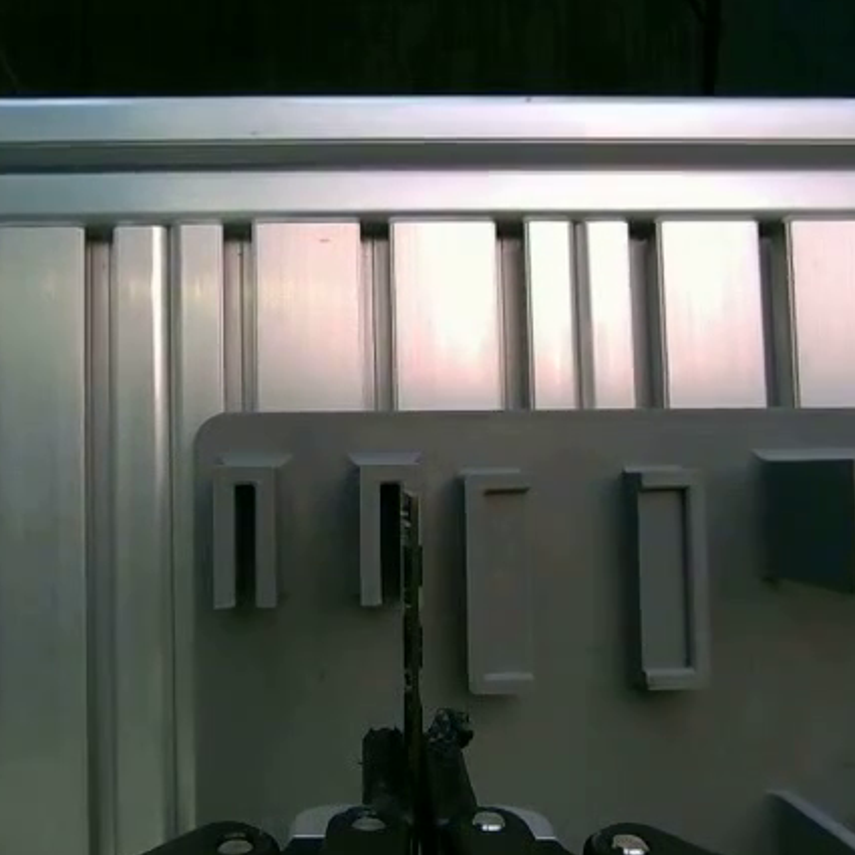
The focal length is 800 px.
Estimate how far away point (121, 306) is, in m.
0.226
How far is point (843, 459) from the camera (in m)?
0.192
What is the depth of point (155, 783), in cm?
21.9
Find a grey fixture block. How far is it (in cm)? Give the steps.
Position in the image: (666, 495)
Opposite edges: (664, 468), (673, 689)
Apparent size = sqrt((673 - 664)**2 + (689 - 468)**2) = 221 px
Physical size ~ 5.8 cm
Depth = focal length * physical size / apparent size = 800 * 5.8 / 221 = 21.0 cm
